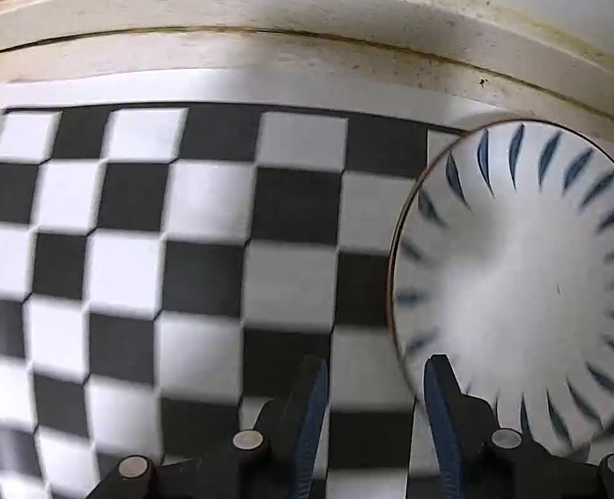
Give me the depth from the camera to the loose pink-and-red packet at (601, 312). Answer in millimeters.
Can't see any loose pink-and-red packet

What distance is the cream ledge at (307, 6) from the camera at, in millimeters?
170 millimetres

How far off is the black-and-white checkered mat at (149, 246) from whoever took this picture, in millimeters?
178 millimetres

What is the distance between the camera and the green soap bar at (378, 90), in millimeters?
No green soap bar in view

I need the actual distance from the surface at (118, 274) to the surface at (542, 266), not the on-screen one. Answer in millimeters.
221 millimetres

